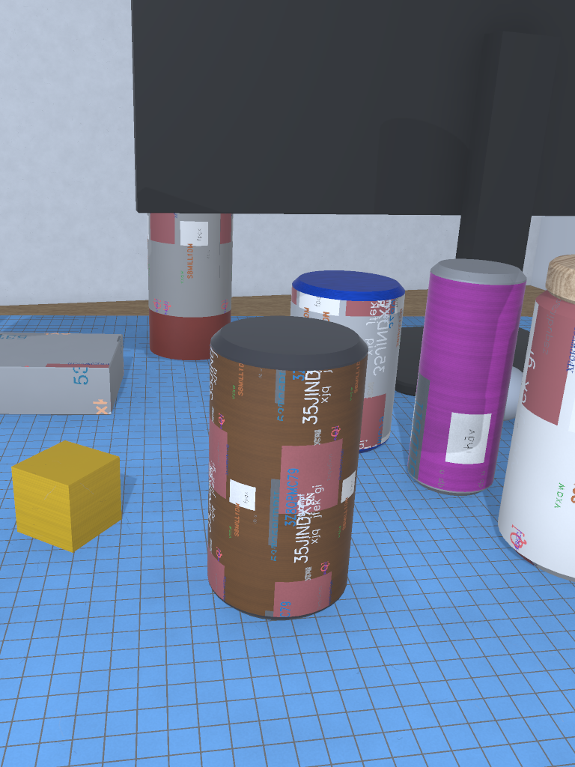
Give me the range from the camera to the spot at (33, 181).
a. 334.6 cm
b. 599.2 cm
a
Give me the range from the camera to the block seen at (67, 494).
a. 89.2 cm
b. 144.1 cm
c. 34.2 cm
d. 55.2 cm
c
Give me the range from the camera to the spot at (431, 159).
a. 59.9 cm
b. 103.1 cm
a
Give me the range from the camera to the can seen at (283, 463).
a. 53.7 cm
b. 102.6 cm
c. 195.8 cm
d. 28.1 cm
d
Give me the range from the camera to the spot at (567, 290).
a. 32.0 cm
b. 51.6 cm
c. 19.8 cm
a
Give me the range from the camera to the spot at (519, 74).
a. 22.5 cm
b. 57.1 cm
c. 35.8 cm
b
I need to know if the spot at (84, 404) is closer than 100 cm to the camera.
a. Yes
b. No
a
